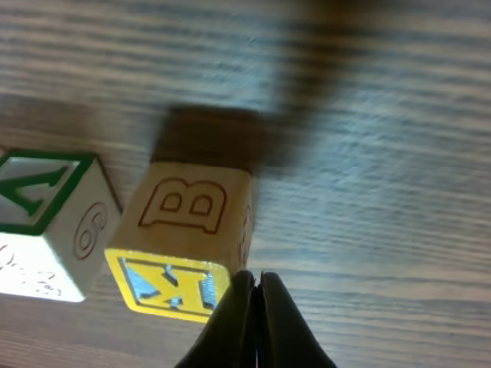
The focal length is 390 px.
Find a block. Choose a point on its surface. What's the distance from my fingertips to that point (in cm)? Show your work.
Where the fingertips would meet: at (254, 293), depth ≈ 9.5 cm
Block: at (177, 248), depth ≈ 8.9 cm
Ahead = object depth - fingertip depth = 8.9 - 9.5 = -0.6 cm
Right of the fingertips ≈ -1.8 cm
Down from the fingertips ≈ -1.2 cm
Total distance = √(ahead² + right² + down²) = √((-0.6)² + (-1.8)² + (-1.2)²) = 2.2 cm
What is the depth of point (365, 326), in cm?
15.4
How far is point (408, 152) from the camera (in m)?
0.096
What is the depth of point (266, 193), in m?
0.113
